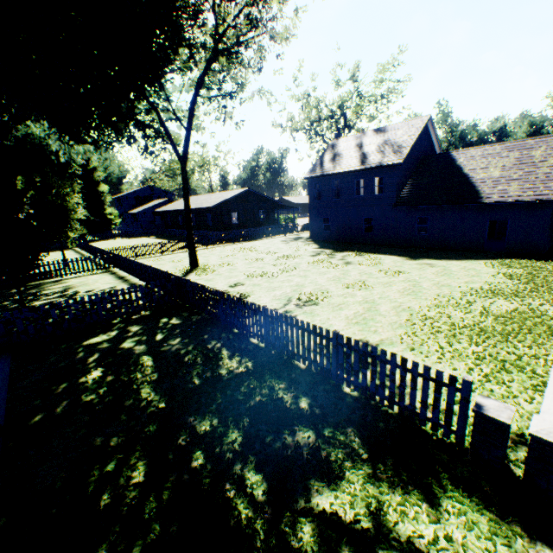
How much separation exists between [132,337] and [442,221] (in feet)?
74.8

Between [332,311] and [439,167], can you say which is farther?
[439,167]

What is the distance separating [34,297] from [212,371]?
46.3 feet

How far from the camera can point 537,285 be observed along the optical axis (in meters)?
11.9

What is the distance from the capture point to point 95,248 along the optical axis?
27281 mm

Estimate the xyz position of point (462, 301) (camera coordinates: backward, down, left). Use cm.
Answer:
(-1082, 100, -729)

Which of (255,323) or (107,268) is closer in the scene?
(255,323)

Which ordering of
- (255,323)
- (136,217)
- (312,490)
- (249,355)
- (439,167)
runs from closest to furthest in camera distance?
(312,490) → (249,355) → (255,323) → (439,167) → (136,217)

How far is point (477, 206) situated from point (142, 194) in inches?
2439

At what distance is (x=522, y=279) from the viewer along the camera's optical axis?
1276 cm

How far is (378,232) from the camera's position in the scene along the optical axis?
2606cm

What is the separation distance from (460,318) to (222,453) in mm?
8651

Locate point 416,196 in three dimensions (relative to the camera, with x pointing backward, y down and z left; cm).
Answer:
(-2339, -676, -1188)

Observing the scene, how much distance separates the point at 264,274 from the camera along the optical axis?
17.0 metres

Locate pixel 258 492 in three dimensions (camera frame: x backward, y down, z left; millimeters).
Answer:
(-4059, 3177, 260)

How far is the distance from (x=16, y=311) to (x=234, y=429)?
28.1ft

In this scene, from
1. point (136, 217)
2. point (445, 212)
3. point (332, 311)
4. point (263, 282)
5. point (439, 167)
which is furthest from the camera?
point (136, 217)

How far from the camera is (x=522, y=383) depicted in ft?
19.8

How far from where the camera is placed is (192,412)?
5.76 meters

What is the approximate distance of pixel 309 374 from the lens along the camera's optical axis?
680 cm

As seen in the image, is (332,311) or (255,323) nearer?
(255,323)

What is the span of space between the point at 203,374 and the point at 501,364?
733cm

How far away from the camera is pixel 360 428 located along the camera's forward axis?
16.7 feet
